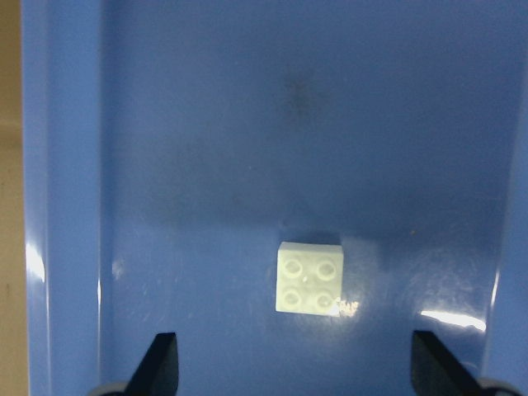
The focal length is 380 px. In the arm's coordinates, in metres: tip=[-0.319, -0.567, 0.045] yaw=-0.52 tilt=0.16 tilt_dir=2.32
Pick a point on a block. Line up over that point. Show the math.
Block: pixel (308, 268)
Where the gripper would land: (301, 307)
Offset right in the picture ≈ 0.003 m
Offset up in the picture ≈ 0.020 m
Picture right, in the arm's axes = (cos(yaw), sin(yaw)) = (cos(-0.52), sin(-0.52)) = (0.868, -0.497)
Picture up, in the arm's axes = (-sin(yaw), cos(yaw)) = (0.497, 0.868)
Move = offset right * picture right + offset up * picture up = 0.003 * (0.868, -0.497) + 0.020 * (0.497, 0.868) = (0.013, 0.016) m
Goal = tip + move = (-0.319, -0.567) + (0.013, 0.016) = (-0.306, -0.551) m
Length of the move = sqrt(0.013^2 + 0.016^2) = 0.021 m
Lined up to begin with (within 0.02 m)? 0.021 >= 0.02, so no
